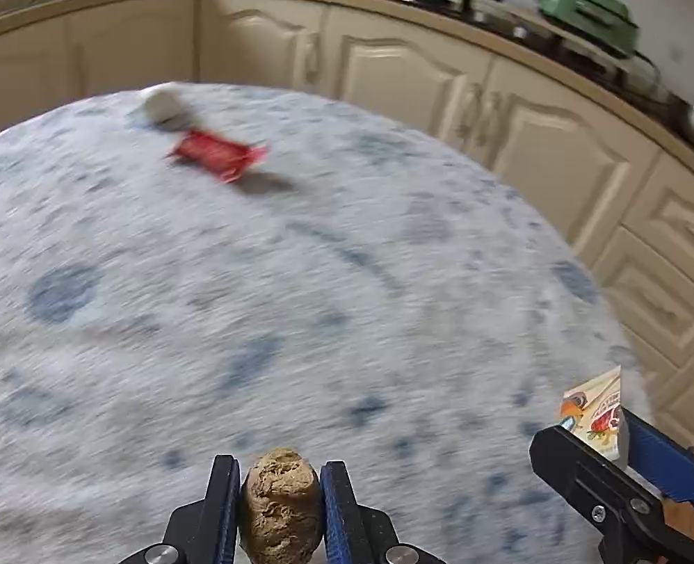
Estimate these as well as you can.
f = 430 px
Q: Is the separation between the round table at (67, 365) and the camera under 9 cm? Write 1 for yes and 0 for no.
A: 0
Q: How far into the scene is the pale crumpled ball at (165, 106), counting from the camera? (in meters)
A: Depth: 0.312 m.
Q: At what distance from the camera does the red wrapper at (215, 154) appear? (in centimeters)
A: Maybe 27.5 cm.
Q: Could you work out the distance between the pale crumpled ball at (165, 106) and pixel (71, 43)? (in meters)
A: My estimate is 0.717 m.
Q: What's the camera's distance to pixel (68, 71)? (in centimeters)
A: I'd estimate 74.0 cm.
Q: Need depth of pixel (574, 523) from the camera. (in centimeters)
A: Somewhere near 15.0 cm.
